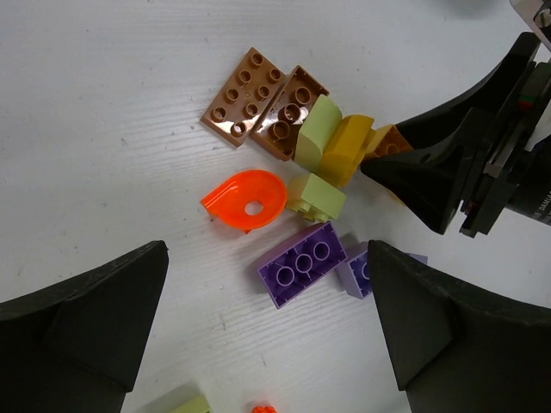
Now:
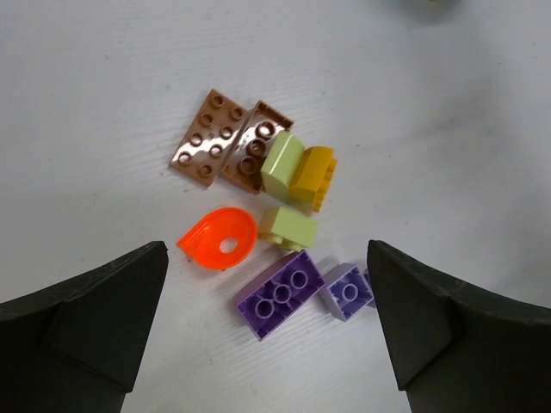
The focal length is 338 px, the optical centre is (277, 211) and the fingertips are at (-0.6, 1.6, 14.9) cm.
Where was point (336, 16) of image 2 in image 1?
out of view
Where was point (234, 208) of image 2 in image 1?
[263, 171]
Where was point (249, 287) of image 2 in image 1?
[271, 253]
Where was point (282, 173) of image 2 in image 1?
[319, 138]
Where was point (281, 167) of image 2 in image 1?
[318, 131]
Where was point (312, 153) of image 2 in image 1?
[351, 121]
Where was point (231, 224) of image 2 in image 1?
[258, 187]
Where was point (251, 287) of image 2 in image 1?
[274, 253]
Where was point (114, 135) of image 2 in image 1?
[148, 81]
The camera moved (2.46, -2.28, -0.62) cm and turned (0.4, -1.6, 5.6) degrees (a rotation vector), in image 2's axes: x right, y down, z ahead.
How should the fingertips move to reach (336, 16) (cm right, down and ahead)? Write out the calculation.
Same point in image 1: out of view, so can't triangulate
Depth ~ 29.5 cm
Right of the camera ~ 5.1 cm
Down from the camera ~ -17.2 cm
Offset = (right, down, depth) - fingertips = (5.1, -17.2, 29.5) - (-0.6, 1.6, 14.9) = (5.7, -18.8, 14.6) cm
Would closing now pinch that exact spot? no
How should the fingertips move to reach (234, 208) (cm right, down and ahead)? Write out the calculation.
Same point in image 1: (263, 171)
Lens distortion: small
With the camera's turn undone = (263, 171) rotated by (-0.4, 1.6, -5.6) degrees = (269, 175)
Shift in x = 269 - 234 = 35 px
Pixels from centre = 269 - 277 = -8 px
Depth = (focal length * move right - pixels from centre * move ahead) / shift = (338 * 2.46 - (-8) * (-0.62)) / 35 = (831.48 - 4.96) / 35 = 826.52 / 35 = 23.6 cm
Right of the camera = (x - centre x) * depth / focal length = (234 - 277) * 23.6 / 338 = -3.0 cm
Down from the camera = (y - centre y) * depth / focal length = (208 - 211) * 23.6 / 338 = -0.2 cm
Offset = (right, down, depth) - fingertips = (-3.0, -0.2, 23.6) - (-0.6, 1.6, 14.9) = (-2.4, -1.8, 8.7) cm
Would closing now pinch that exact spot? no
